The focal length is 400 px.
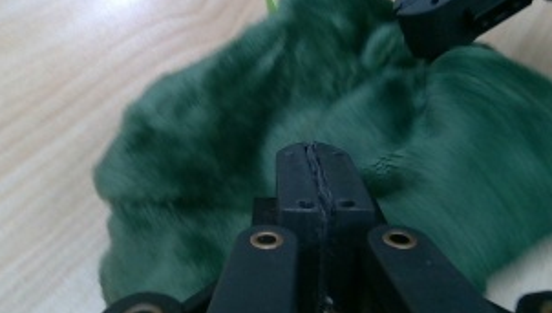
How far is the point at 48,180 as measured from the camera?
172mm

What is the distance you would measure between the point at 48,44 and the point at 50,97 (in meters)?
0.036

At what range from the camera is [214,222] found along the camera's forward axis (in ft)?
0.371

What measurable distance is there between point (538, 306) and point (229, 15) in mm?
219

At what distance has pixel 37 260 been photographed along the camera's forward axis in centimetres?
15.5

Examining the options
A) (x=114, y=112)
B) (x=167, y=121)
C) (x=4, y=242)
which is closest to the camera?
(x=167, y=121)

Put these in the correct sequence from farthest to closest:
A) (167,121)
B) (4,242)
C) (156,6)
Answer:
(156,6)
(4,242)
(167,121)

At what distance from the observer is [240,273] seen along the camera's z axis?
0.062 meters

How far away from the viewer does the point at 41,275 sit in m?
0.153

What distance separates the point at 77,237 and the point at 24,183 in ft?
0.116

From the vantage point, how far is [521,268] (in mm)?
185

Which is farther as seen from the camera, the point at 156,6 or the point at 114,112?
the point at 156,6

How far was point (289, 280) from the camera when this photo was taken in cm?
6.0

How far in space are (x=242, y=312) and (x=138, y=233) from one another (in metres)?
0.059

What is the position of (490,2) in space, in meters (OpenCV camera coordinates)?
(0.068, -0.049, 0.126)

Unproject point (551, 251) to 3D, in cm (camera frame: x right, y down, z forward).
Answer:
(13.1, 4.5, 19.1)

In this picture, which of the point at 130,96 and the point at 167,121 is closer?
the point at 167,121

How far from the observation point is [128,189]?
0.108 metres

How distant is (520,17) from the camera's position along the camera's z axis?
11.01 inches

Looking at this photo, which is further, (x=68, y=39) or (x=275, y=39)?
(x=68, y=39)

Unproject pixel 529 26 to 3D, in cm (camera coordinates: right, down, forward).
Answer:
(17.5, -9.0, 27.6)

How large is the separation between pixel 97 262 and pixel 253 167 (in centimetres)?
7.8

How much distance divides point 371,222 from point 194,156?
6.9 cm
